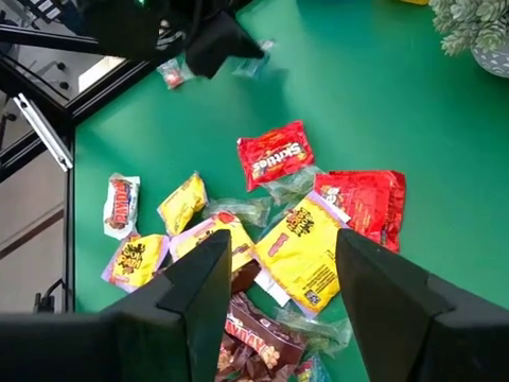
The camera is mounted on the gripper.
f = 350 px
Input: To fix the centring error on the large yellow packet located at column 138, row 259, should the camera be rotated right or left?
Output: left
Input: If the frame were rotated by two half-turns, where would the large yellow packet located at column 138, row 259 sit relative to the candy located at column 275, row 154, left or right?
Output: left
